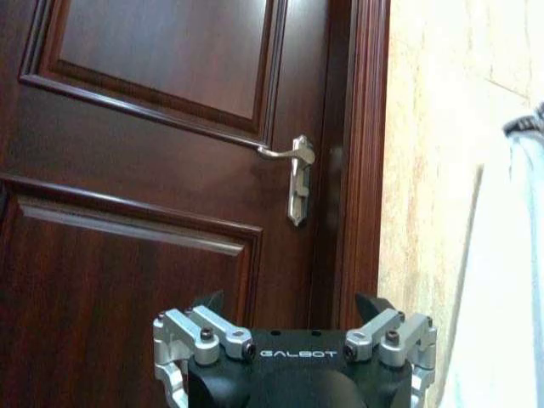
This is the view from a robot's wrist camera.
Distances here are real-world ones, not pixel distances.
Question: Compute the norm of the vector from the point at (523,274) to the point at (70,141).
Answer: 91.3 cm

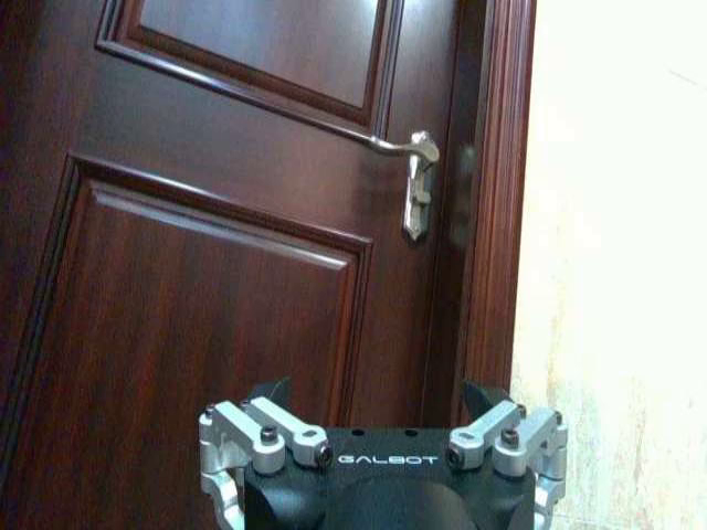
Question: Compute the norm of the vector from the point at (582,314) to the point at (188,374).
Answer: 58.3 cm

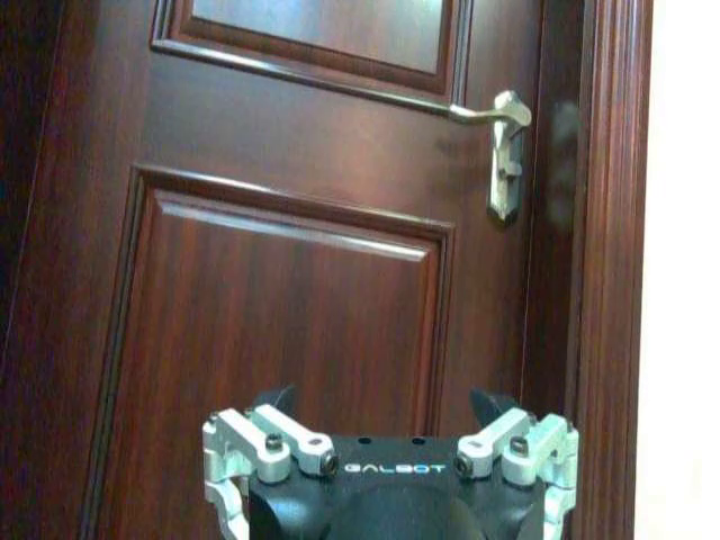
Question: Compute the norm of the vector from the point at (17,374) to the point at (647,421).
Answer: 75.9 cm

